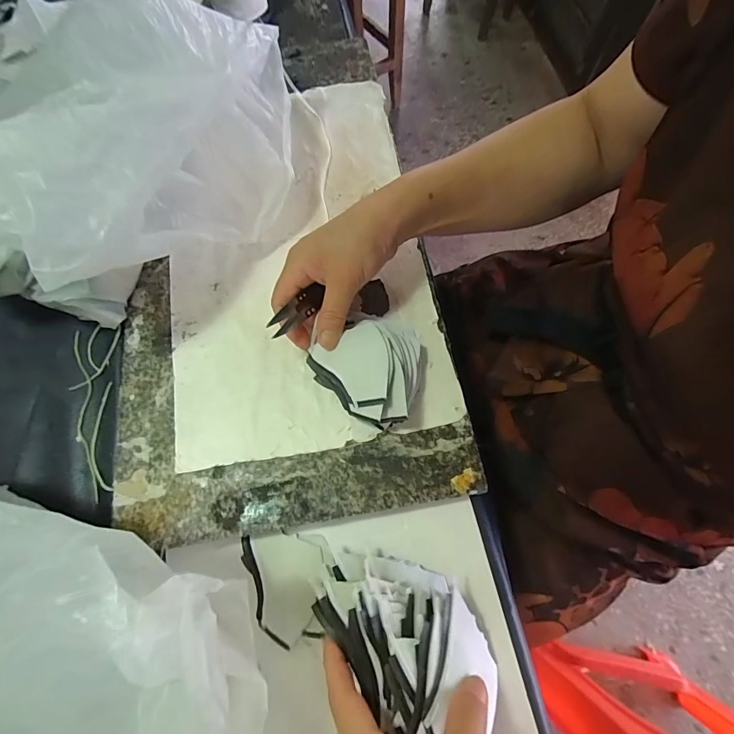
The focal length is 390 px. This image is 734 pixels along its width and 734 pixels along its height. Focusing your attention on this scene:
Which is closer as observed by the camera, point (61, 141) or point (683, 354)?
point (683, 354)

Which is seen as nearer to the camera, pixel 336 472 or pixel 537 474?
pixel 336 472

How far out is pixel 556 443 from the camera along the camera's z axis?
1.255ft

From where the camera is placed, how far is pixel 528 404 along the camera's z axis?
0.42m

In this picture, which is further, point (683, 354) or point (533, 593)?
point (533, 593)

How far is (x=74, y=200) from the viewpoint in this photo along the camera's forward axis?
0.841 feet

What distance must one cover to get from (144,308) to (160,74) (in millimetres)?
197

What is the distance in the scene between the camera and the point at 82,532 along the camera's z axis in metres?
0.23

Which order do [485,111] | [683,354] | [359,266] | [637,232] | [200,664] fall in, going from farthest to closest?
[485,111]
[359,266]
[637,232]
[683,354]
[200,664]

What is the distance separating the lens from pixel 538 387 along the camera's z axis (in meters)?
0.39

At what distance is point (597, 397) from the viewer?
0.36 metres

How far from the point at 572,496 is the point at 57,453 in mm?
497

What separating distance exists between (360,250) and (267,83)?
10.28 inches

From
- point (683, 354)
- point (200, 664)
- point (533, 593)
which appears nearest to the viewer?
point (200, 664)

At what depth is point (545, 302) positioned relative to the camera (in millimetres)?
427

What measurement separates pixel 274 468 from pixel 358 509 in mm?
77

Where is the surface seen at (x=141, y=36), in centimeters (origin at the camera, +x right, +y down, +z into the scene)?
(-18.0, -26.4, 31.5)

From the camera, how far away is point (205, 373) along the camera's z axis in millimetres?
358

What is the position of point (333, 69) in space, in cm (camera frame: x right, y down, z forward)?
(-4.3, -38.1, 50.6)

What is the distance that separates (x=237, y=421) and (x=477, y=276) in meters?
0.35

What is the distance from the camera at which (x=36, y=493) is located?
0.35 m

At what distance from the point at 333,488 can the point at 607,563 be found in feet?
1.04

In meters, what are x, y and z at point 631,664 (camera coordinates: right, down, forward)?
(0.523, 0.588, 0.781)
